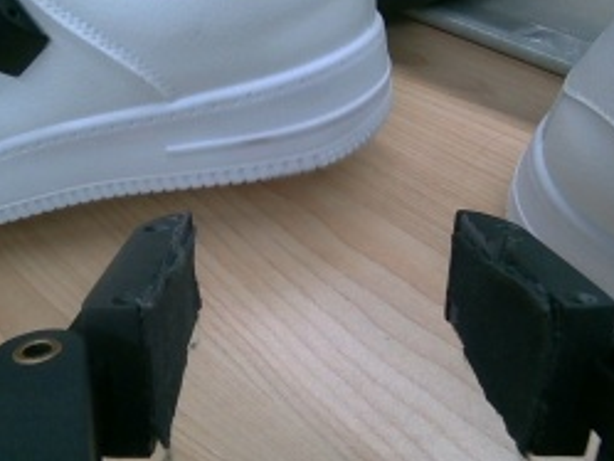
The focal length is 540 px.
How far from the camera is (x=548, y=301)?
0.242ft

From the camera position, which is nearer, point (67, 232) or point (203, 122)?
point (203, 122)

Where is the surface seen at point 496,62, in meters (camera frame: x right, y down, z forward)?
(0.097, -0.086, 0.277)

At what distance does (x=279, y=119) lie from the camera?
0.200 meters

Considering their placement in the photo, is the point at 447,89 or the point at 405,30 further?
the point at 405,30

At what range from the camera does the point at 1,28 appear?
0.539 ft

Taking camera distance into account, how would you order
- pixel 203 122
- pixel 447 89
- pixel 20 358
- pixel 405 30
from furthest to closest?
1. pixel 405 30
2. pixel 447 89
3. pixel 203 122
4. pixel 20 358

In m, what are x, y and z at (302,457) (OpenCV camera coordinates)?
(-0.002, 0.075, 0.177)

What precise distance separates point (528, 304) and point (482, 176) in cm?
17.0

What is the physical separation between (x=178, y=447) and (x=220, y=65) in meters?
0.133

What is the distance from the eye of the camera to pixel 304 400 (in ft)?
0.614

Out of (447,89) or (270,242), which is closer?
(270,242)

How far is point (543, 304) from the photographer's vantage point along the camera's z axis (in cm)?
7.3

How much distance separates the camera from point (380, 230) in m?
0.225

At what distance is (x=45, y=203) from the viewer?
215mm

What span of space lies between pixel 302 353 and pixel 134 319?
136 millimetres

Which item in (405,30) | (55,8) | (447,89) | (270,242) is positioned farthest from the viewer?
(405,30)

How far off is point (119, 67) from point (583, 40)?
0.228m

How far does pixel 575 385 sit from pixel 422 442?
112 mm

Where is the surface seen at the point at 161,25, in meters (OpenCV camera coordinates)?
(-0.048, -0.068, 0.174)

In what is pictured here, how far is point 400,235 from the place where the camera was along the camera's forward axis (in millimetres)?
222

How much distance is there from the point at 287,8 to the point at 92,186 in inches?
4.05

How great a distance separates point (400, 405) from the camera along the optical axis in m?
0.183
